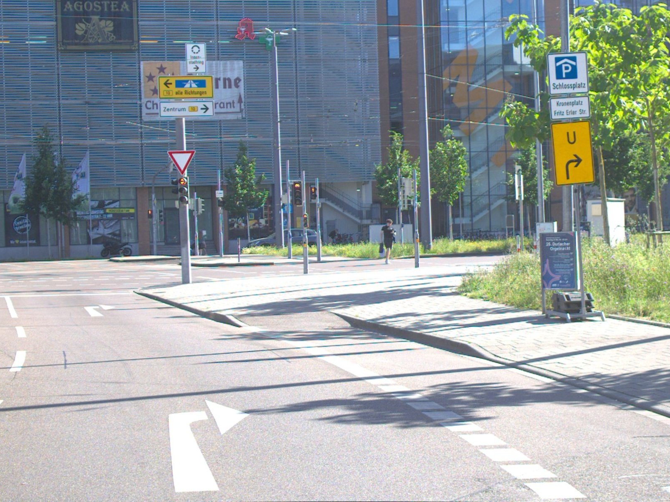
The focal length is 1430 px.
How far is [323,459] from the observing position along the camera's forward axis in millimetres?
9574

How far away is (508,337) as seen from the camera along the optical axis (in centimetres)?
1870

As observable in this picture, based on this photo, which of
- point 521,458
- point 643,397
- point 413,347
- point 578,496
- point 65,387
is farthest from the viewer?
point 413,347

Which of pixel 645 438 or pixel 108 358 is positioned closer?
pixel 645 438

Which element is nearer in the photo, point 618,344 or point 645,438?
point 645,438

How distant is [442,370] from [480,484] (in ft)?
24.0

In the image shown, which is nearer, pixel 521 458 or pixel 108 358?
pixel 521 458

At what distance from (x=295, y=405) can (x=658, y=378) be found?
3.71 m

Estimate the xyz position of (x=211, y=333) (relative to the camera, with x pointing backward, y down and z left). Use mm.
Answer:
(-22104, 1264, 1905)

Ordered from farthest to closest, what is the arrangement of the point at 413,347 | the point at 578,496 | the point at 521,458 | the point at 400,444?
the point at 413,347, the point at 400,444, the point at 521,458, the point at 578,496

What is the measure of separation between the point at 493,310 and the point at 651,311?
144 inches

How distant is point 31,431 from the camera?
1115 centimetres

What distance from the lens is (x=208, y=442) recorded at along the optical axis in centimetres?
1046

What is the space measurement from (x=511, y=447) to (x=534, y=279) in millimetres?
20183

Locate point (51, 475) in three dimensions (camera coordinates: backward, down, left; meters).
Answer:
(-9.11, 1.42, 1.80)

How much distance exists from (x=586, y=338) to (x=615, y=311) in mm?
3263

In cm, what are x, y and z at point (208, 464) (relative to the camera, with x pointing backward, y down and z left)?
(-942, 139, 83)

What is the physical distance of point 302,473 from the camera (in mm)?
9066

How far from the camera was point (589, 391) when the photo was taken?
13488 millimetres

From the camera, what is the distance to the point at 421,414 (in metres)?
12.1

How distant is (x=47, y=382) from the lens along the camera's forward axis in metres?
15.0

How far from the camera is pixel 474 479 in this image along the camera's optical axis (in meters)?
8.69

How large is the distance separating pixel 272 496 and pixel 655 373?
7075mm
